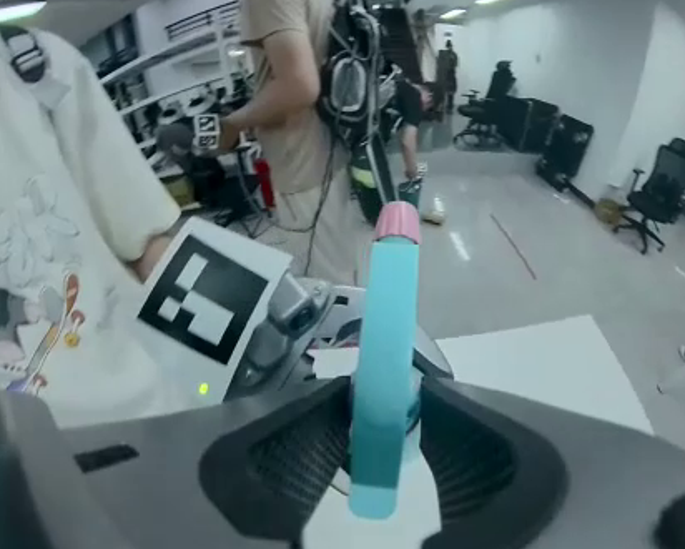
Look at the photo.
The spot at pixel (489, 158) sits 2.80 m from the camera.
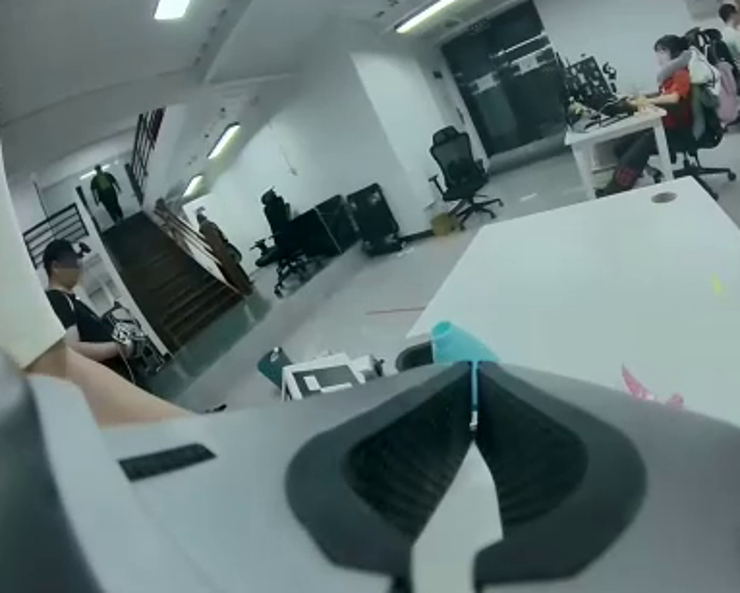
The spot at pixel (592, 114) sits 1.19 m from the camera.
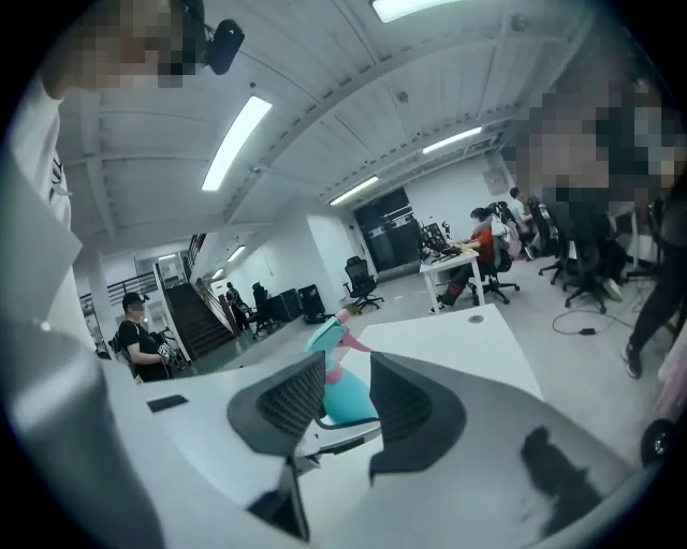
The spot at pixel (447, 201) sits 3.96 m from the camera.
